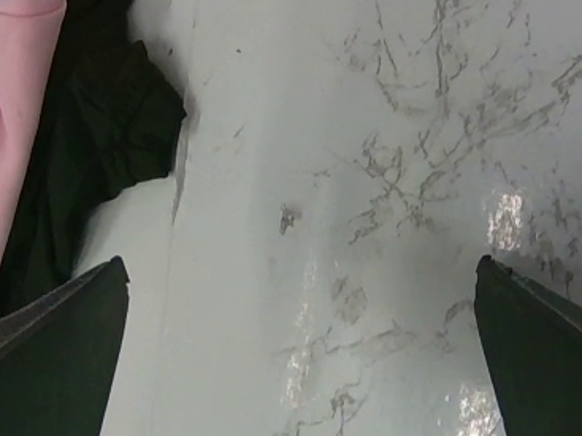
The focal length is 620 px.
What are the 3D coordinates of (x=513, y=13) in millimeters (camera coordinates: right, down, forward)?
(54, -49, 146)

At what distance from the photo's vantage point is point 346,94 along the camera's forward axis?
178 mm

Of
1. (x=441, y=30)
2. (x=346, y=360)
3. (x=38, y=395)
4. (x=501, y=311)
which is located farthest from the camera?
(x=346, y=360)

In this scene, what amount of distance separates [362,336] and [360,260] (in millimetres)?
22

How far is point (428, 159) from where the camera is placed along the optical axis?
162 millimetres

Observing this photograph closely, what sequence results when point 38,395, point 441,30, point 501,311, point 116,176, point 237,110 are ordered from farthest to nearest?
point 116,176 > point 237,110 > point 441,30 > point 501,311 > point 38,395

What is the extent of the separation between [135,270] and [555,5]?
17.6cm

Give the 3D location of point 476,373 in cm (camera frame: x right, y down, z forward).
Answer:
(4.7, 3.9, 15.5)

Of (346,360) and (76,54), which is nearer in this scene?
(346,360)

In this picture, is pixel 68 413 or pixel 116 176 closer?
pixel 68 413

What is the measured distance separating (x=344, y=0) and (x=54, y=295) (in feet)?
0.372

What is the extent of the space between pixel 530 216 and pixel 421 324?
0.041 m

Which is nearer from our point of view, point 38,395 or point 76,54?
point 38,395

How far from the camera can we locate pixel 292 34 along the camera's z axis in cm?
19.0

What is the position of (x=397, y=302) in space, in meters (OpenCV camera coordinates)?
(0.029, 0.023, 0.170)

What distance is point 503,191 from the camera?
14.9 cm

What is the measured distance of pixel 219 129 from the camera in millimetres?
212

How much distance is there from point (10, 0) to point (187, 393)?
0.151 m

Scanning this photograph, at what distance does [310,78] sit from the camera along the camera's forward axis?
0.186 metres

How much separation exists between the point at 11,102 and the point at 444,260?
16.2 centimetres

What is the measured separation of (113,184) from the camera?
236mm

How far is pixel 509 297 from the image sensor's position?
0.415ft

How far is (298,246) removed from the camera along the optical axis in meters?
0.191
